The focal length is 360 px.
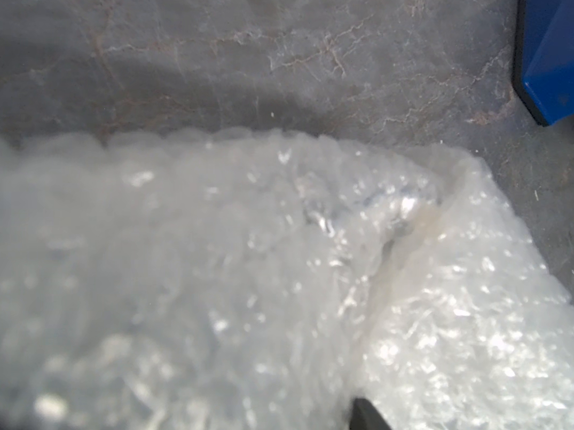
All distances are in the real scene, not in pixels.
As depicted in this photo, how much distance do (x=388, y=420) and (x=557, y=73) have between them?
12.78 inches

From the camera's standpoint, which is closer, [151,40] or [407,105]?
[151,40]

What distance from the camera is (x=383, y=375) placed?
0.110 meters

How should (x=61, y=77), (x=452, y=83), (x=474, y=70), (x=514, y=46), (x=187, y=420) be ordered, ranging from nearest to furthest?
(x=187, y=420), (x=61, y=77), (x=452, y=83), (x=474, y=70), (x=514, y=46)

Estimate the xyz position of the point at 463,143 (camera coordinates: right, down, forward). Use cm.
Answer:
(12.1, -4.6, 25.5)

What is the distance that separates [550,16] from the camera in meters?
0.336

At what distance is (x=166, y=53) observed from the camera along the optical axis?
12.7 centimetres

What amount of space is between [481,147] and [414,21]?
0.323ft

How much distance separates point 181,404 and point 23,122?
84 millimetres

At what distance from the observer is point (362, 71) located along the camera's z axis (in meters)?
0.198

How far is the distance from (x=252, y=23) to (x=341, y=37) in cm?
5.9

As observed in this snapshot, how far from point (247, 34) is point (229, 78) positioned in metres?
0.024

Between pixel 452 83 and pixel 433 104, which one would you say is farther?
pixel 452 83

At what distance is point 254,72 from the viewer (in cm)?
15.1

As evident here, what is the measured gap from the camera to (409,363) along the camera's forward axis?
0.369 ft

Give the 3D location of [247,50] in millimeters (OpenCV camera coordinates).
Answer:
(-17, -66, 150)

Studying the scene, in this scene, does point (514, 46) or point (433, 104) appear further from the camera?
point (514, 46)

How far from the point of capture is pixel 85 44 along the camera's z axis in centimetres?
11.0

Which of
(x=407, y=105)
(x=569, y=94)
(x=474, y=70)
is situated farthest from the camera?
(x=569, y=94)

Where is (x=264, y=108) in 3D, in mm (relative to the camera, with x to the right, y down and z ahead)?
(-10, -43, 151)

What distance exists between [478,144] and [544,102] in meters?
0.115

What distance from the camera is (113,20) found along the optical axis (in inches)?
4.61

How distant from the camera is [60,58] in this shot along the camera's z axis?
0.345ft
